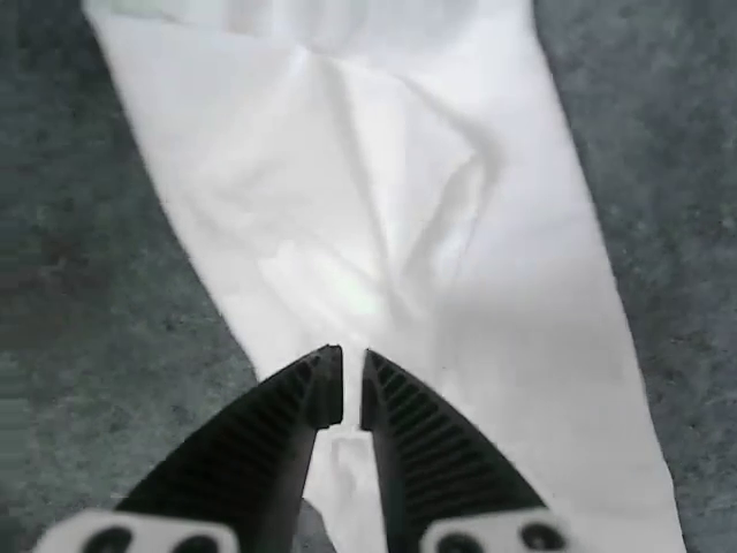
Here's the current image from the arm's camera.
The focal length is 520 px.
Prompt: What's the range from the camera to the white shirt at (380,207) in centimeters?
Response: About 16.6 centimetres.

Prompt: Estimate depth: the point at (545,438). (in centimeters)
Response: Around 20.9 centimetres.

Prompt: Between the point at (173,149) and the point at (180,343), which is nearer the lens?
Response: Going with the point at (173,149).

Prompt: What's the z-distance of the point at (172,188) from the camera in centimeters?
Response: About 16.4 centimetres from the camera.

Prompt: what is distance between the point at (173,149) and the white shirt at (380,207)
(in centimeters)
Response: Around 6.6 centimetres, point to point.

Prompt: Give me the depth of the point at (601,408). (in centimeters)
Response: Roughly 20.4 centimetres.

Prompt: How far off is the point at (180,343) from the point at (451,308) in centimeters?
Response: Best guess: 9.9 centimetres.

